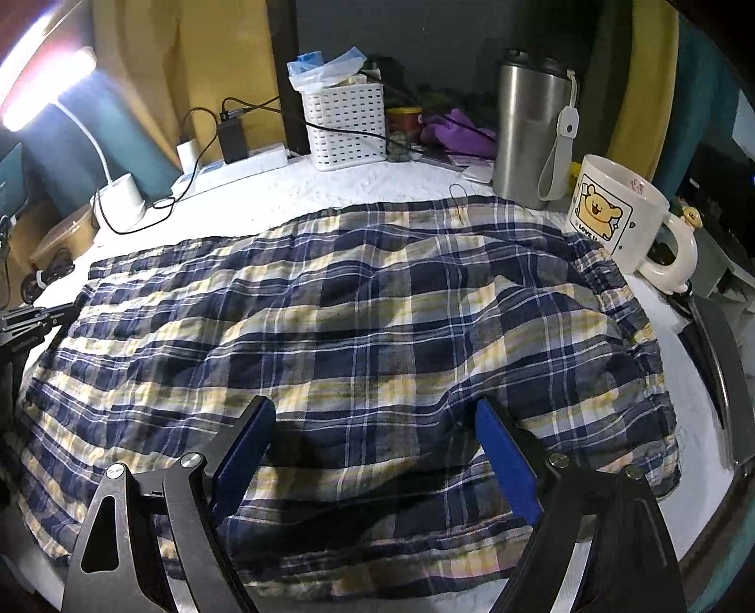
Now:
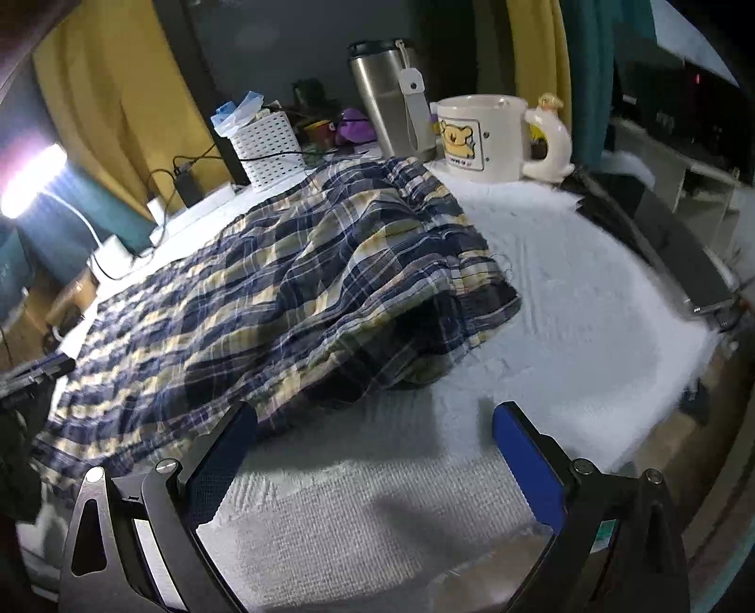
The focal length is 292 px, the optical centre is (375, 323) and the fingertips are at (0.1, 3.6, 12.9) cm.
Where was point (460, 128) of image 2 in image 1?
[610, 204]
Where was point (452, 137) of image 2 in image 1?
[595, 208]
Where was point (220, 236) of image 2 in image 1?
[293, 230]
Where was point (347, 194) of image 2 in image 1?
[530, 268]
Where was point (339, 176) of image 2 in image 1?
[512, 228]
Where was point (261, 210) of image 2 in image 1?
[365, 214]
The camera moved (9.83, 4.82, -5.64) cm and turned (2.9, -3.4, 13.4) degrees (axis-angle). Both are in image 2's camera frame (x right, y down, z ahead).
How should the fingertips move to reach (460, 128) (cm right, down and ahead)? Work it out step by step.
In image 1: (610, 204)
Lens distortion: too large to triangulate
Estimated depth ~ 21.7 cm
Right of the camera ~ 7.9 cm
Down from the camera ~ -18.1 cm
Offset = (right, down, depth) - fingertips = (7.9, -18.1, 21.7) - (0.1, 3.6, 12.9) = (7.8, -21.7, 8.8) cm
Between the fingers? no
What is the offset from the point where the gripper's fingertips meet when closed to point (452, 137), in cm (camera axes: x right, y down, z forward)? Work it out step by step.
In image 1: (595, 208)
Lens distortion: too large to triangulate
Estimated depth ~ 23.3 cm
Right of the camera ~ 7.5 cm
Down from the camera ~ -18.0 cm
Offset = (right, down, depth) - fingertips = (7.5, -18.0, 23.3) - (0.1, 3.6, 12.9) = (7.4, -21.6, 10.4) cm
Between the fingers? no
